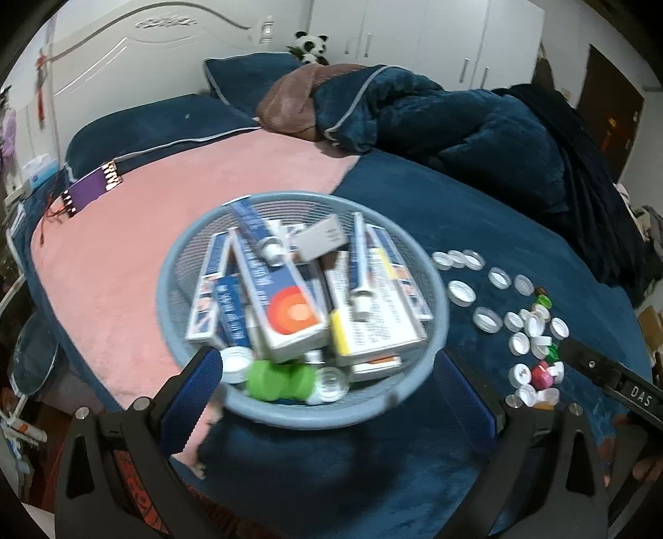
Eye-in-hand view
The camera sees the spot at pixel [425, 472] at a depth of 16.3 centimetres.
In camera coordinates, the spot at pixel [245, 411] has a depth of 12.8 centimetres.
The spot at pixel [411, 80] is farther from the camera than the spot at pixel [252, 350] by 43.7 centimetres.
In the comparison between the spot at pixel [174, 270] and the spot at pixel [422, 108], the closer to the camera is the spot at pixel [174, 270].
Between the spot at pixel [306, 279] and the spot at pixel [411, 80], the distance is 81.1 centimetres.
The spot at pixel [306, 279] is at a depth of 21.4 centimetres.
